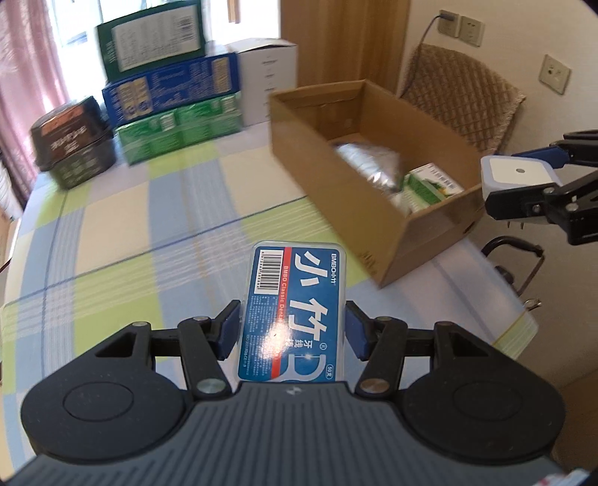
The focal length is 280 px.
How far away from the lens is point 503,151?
65.7cm

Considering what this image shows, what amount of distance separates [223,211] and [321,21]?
0.670m

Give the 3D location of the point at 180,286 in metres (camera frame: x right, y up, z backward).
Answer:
(-0.157, -0.064, -0.357)

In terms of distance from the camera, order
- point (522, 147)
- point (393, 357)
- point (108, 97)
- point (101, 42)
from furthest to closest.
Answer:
point (522, 147) → point (108, 97) → point (101, 42) → point (393, 357)

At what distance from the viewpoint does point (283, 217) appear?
44.1cm

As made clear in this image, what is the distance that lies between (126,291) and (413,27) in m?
1.144

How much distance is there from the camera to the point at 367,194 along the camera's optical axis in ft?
0.970

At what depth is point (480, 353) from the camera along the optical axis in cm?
6.7

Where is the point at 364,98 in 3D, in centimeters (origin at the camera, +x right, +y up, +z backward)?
(14.8, 29.9, -52.4)

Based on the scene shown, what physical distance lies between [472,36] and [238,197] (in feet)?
2.802

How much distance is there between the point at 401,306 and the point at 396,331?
0.911 feet

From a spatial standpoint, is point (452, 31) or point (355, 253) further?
point (452, 31)

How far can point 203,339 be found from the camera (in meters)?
0.084

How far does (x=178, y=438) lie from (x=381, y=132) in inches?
23.25

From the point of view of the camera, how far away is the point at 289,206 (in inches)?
17.90

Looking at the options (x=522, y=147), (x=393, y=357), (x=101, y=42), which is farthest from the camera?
(x=522, y=147)

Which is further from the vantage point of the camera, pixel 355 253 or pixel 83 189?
pixel 83 189

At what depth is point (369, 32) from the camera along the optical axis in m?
0.728

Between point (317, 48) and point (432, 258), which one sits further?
point (317, 48)

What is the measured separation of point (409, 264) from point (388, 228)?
0.299ft

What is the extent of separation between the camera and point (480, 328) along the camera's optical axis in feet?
1.012

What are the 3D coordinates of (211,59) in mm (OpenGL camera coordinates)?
(-164, 357, -450)

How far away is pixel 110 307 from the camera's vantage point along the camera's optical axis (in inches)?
12.92
